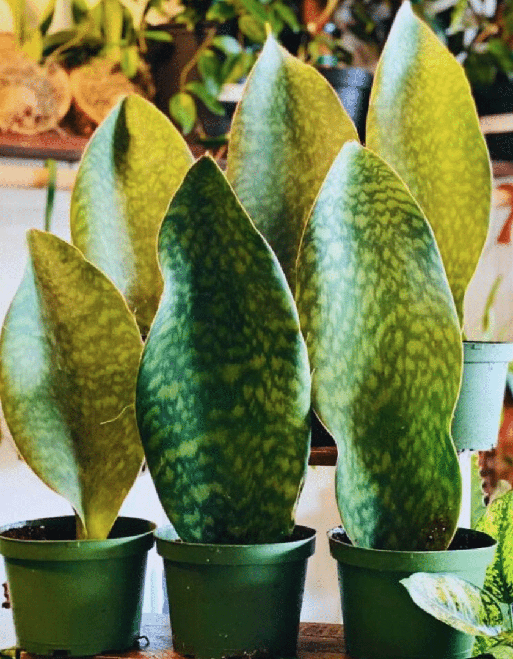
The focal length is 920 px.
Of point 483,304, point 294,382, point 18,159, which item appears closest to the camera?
point 294,382

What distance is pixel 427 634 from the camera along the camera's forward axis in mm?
450

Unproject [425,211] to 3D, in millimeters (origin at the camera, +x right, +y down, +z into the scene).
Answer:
(97, -67, 529)

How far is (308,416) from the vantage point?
1.48 ft

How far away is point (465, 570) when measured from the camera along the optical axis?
1.49 ft

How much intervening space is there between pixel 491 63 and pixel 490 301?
477mm

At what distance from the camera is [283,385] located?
442mm

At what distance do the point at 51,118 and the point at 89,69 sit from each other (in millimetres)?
123

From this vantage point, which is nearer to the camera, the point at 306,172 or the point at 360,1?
the point at 306,172

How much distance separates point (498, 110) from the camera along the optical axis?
1824 millimetres

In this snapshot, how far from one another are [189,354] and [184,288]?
32 mm

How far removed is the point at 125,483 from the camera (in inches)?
20.5

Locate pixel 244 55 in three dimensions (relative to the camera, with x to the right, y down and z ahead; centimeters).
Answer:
(-2, -48, 163)

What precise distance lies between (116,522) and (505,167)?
146 centimetres

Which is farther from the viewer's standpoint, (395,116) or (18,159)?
(18,159)

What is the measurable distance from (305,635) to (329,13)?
1463 mm

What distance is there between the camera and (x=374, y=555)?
452 millimetres

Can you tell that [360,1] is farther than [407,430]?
Yes

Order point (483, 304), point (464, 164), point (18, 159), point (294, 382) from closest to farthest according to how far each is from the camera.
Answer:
point (294, 382) < point (464, 164) < point (18, 159) < point (483, 304)

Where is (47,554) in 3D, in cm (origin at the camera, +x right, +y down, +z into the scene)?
(-11, 12, 49)

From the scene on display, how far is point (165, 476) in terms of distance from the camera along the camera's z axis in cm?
46

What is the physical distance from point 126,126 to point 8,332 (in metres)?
0.17

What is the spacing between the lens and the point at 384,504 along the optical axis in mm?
474
